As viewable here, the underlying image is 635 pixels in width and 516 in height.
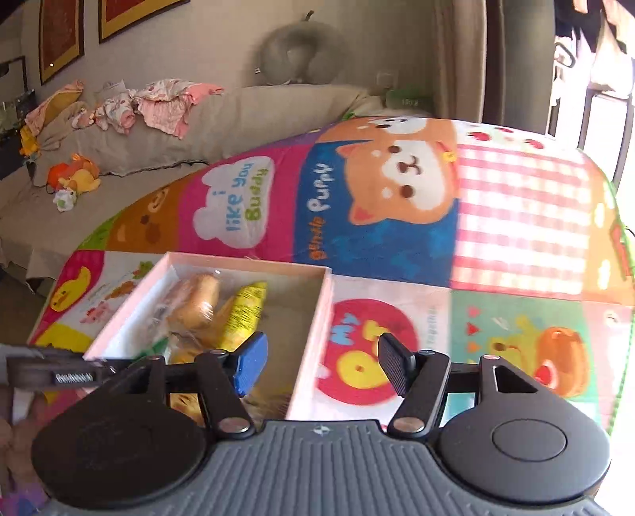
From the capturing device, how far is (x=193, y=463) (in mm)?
42

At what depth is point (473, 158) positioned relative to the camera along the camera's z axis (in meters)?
0.317

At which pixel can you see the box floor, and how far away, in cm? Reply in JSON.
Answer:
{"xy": [293, 302], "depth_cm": 33.0}

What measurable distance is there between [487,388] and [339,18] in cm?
121.5

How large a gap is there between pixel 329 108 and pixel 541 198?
73.9cm

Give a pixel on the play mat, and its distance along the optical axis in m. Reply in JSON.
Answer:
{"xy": [515, 223], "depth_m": 0.300}

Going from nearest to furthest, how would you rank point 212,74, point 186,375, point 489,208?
point 186,375
point 489,208
point 212,74

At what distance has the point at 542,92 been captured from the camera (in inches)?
22.85

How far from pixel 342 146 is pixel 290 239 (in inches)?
5.66

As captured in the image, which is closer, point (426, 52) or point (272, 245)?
point (272, 245)

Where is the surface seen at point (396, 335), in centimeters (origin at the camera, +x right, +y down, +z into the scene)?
(8.0, 7.1, 30.5)

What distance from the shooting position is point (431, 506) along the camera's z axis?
0.111ft

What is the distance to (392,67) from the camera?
904 mm

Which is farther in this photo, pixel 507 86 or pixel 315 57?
pixel 315 57

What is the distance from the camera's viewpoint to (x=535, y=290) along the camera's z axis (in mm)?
304

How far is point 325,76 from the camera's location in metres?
0.889

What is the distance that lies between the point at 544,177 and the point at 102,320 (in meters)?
0.613

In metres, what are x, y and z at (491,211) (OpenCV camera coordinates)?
(0.201, -0.067, 0.306)

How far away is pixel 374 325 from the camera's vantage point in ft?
1.036
